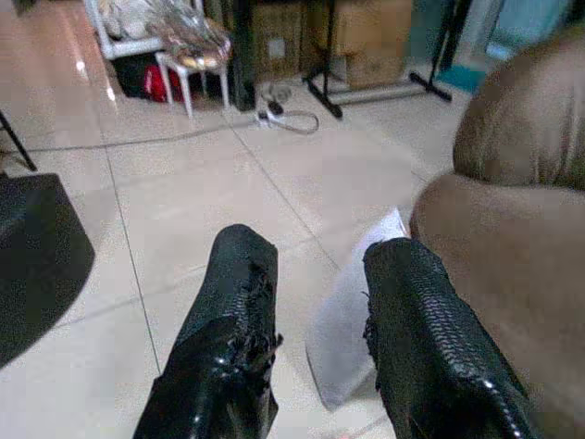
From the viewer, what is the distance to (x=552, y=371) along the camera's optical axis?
52.4cm

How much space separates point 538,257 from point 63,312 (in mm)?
1092

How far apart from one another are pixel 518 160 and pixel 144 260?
1.005m

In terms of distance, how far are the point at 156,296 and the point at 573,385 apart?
90.7 cm

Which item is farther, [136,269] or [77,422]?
[136,269]

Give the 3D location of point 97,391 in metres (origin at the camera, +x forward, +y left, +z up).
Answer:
(0.840, 0.437, -0.385)

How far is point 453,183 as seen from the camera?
842mm

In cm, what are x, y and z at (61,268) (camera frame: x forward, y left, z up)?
(95.7, 59.1, -12.5)

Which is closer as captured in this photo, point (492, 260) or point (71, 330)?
point (492, 260)

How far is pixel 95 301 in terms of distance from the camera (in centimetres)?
100.8

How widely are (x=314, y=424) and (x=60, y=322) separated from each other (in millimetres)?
682

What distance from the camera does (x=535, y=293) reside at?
1.953 ft

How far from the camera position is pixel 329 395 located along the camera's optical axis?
30.87 inches

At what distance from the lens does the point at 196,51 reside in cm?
157.0

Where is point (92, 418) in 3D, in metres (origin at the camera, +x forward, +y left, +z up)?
(0.802, 0.428, -0.424)

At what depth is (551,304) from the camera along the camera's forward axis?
57.8cm

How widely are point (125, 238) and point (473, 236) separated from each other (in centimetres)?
99.3

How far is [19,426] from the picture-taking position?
31.22 inches

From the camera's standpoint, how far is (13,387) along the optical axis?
2.779 feet

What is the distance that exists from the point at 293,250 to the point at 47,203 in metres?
0.664

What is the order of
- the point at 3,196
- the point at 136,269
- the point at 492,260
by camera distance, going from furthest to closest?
the point at 136,269 → the point at 3,196 → the point at 492,260

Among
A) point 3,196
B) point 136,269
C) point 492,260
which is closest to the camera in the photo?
point 492,260

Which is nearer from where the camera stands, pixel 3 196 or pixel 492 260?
pixel 492 260
